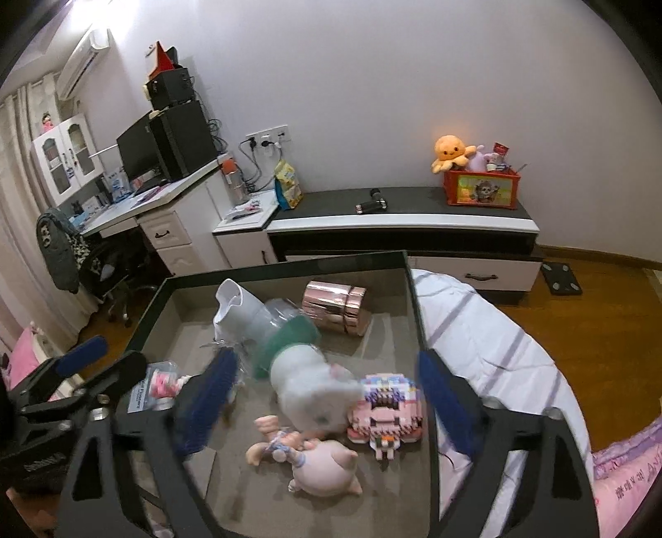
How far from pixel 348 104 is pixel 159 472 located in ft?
4.07

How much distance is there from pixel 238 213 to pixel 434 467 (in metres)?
1.20

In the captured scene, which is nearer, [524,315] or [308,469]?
[308,469]

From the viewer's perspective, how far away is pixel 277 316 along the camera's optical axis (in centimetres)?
19.1

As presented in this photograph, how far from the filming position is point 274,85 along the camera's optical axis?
3.012ft

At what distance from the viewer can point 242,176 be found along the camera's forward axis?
4.210 feet

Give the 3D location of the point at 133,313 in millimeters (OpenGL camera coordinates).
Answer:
(-1447, -219, -1510)

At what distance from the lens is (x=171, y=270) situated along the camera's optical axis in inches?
46.13

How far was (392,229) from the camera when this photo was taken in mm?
919

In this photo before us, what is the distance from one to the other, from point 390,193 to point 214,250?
0.88 metres

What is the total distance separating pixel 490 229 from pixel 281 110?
1058mm

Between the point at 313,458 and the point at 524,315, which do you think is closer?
the point at 313,458

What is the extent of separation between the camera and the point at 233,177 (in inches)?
46.33

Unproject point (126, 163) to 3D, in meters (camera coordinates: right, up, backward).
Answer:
(-1.320, 0.799, -1.164)

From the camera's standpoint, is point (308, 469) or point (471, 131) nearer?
point (308, 469)

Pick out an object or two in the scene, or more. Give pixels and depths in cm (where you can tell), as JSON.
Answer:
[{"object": "air conditioner", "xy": [82, 58]}, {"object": "pale quilted bed cover", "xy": [488, 330], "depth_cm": 19.5}, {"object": "scale", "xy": [560, 276]}, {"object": "white desk", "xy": [166, 198], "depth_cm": 86.4}, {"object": "pink block-built model", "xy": [387, 408], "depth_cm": 15.0}]

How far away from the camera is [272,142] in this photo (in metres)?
1.12

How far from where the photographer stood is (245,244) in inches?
45.02
